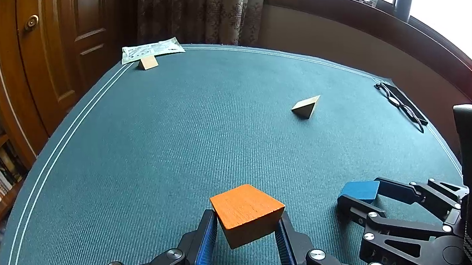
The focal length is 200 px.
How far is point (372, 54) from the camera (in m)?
0.576
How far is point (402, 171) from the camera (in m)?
0.221
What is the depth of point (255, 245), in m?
0.144
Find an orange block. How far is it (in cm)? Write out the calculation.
Pixel: (246, 208)
Endpoints: (220, 224), (278, 200)
Span in the image = √((278 − 220)² + (224 − 200)²) = 63 px
Physical span ≈ 3.4 cm
Depth = focal length × physical span ÷ span in the image = 200 × 3.4 ÷ 63 = 10.8 cm
